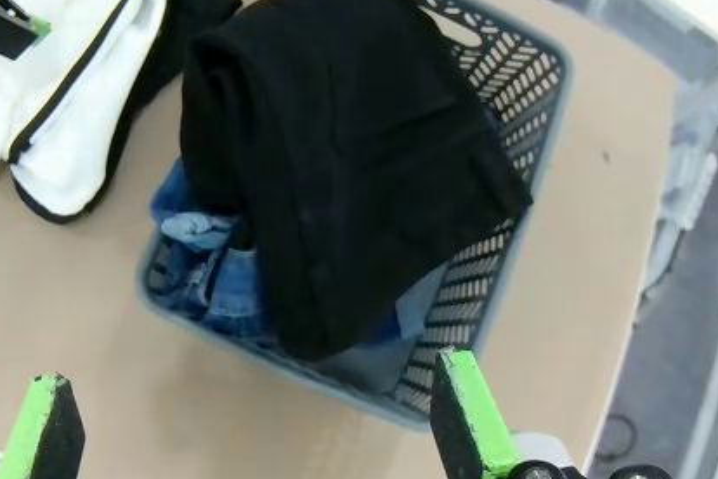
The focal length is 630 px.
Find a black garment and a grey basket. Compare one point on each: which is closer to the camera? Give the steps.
Black garment: pixel (337, 125), depth ~ 36.7 cm
Grey basket: pixel (517, 72), depth ~ 48.9 cm
Depths: 36.7 < 48.9
Answer: black garment
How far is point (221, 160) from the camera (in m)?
0.34
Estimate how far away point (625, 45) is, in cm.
59.0
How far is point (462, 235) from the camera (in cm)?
40.1
